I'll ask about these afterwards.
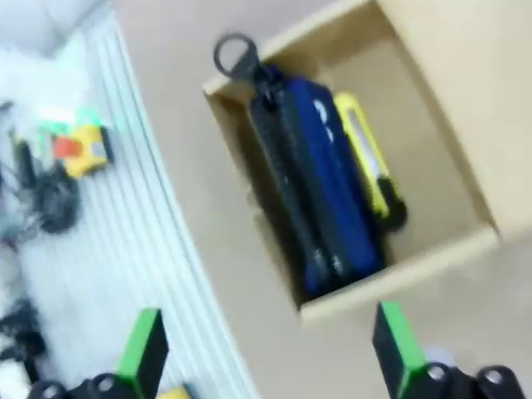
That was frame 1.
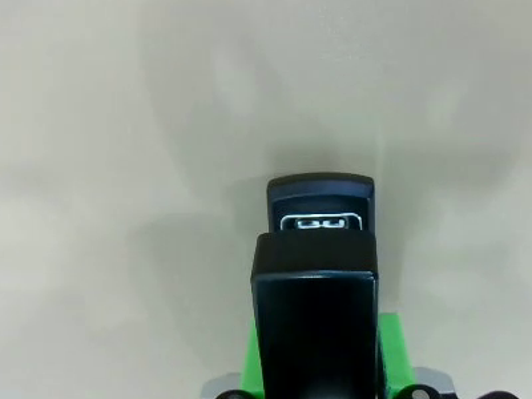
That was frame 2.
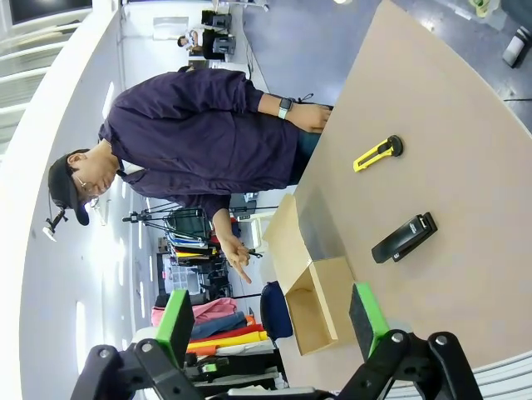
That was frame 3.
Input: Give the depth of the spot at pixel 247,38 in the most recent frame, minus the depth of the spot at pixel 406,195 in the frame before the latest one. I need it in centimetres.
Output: 372.9
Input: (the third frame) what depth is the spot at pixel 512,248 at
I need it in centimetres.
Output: 27.8
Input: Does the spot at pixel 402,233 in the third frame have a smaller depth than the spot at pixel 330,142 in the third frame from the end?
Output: no
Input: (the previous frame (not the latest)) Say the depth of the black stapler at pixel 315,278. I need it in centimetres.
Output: 10.6
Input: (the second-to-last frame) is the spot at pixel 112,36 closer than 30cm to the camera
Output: yes
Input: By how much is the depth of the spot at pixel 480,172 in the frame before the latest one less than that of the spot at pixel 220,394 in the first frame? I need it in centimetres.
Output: 46.2
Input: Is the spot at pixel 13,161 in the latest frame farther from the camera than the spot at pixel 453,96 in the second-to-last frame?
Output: yes
